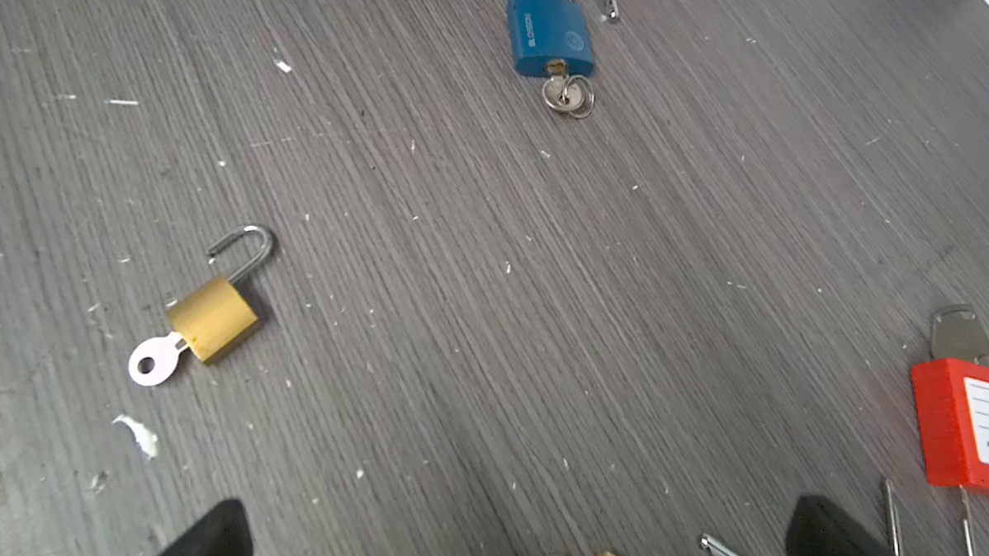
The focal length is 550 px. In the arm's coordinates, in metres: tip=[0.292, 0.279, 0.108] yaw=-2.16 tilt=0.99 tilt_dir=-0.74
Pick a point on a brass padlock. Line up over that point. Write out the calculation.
Brass padlock: pixel (211, 318)
Going straight down, the gripper lands at: (450, 531)
Gap right in the picture ≈ -0.081 m
Gap up in the picture ≈ 0.055 m
Picture right, in the arm's axes = (cos(yaw), sin(yaw)) = (cos(-2.16), sin(-2.16)) = (-0.556, -0.831)
Picture up, in the arm's axes = (-sin(yaw), cos(yaw)) = (0.831, -0.556)
Move = gap right · picture right + gap up · picture up = -0.081 · (-0.556, -0.831) + 0.055 · (0.831, -0.556) = (0.091, 0.037) m
Goal = tip + move = (0.292, 0.279) + (0.091, 0.037) = (0.383, 0.316) m
Length of the move = √(0.091² + 0.037²) = 0.098 m
Lined up to begin with (within 0.02 m)? 0.098 ≥ 0.02, so no
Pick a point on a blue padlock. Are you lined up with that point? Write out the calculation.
Blue padlock: pixel (547, 23)
Going straight down, the gripper lands at: (450, 531)
Gap right in the picture ≈ 0.029 m
Gap up in the picture ≈ 0.194 m
Picture right, in the arm's axes = (cos(yaw), sin(yaw)) = (cos(-2.16), sin(-2.16)) = (-0.556, -0.831)
Picture up, in the arm's axes = (-sin(yaw), cos(yaw)) = (0.831, -0.556)
Move = gap right · picture right + gap up · picture up = 0.029 · (-0.556, -0.831) + 0.194 · (0.831, -0.556) = (0.145, -0.132) m
Goal = tip + move = (0.292, 0.279) + (0.145, -0.132) = (0.437, 0.147) m
Length of the move = √(0.145² + (-0.132)²) = 0.196 m
Lined up (within 0.02 m)? 0.196 ≥ 0.02, so no
